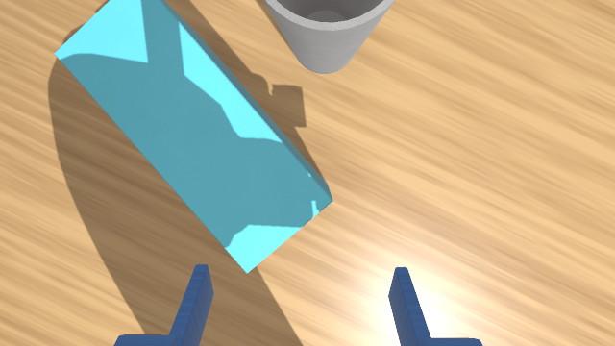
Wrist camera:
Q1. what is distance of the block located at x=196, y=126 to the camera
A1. Somewhere near 14.7 cm.

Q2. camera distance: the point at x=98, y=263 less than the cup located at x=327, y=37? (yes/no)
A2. No.

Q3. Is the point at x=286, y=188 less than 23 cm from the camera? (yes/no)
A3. Yes.

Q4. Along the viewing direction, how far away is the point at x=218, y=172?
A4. Roughly 14.8 cm.

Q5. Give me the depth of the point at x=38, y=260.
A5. Depth: 23.9 cm.

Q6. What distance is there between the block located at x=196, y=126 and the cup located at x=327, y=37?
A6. The distance is about 7.1 cm.

